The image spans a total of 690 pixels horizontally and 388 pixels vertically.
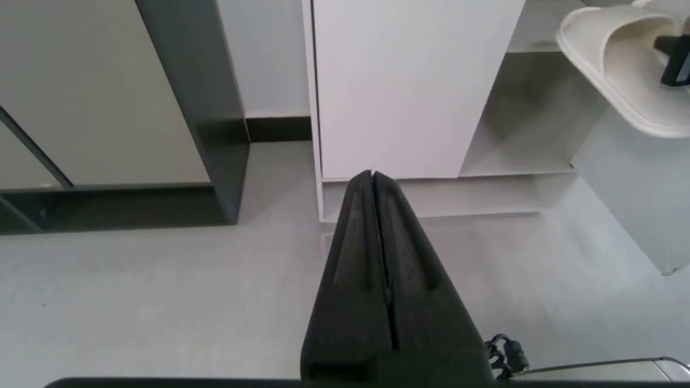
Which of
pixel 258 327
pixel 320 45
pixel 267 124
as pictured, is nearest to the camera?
pixel 320 45

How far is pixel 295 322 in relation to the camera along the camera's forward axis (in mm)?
679

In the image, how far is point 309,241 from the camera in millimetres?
784

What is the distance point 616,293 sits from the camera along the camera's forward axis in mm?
718

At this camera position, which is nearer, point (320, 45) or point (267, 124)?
point (320, 45)

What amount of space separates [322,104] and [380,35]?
0.140 metres

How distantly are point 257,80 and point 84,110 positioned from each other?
1.276 feet

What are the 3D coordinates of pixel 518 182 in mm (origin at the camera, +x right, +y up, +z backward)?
(416, 43, -835)

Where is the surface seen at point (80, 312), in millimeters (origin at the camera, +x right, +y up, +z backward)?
(-514, -217, -683)

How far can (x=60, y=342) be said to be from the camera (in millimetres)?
648

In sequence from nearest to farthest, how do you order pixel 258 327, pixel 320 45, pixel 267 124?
pixel 320 45
pixel 258 327
pixel 267 124

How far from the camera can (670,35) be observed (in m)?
0.403

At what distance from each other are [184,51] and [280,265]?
43.9cm

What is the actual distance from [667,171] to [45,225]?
45.65 inches

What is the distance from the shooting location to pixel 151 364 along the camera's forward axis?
631 millimetres

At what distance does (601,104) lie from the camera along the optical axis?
2.036ft

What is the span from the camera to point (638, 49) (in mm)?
415

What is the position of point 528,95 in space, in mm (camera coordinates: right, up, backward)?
(443, 252, -834)

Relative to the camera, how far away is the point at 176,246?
77.1cm

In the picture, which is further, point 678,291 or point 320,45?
point 678,291

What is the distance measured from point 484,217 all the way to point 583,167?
22.0 centimetres

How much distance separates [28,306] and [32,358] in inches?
4.36

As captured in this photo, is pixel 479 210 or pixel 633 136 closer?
pixel 633 136
